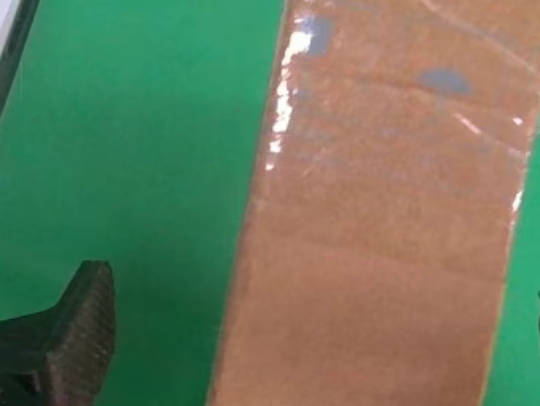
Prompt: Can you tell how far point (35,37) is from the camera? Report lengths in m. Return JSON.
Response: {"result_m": 0.401}

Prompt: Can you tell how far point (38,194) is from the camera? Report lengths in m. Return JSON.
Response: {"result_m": 0.395}

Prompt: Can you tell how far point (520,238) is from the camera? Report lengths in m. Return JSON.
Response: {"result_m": 0.355}

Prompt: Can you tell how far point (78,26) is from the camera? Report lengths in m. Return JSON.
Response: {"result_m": 0.397}

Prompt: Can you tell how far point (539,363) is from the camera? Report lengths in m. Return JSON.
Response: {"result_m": 0.352}

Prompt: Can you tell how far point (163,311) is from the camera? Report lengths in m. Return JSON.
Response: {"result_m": 0.380}

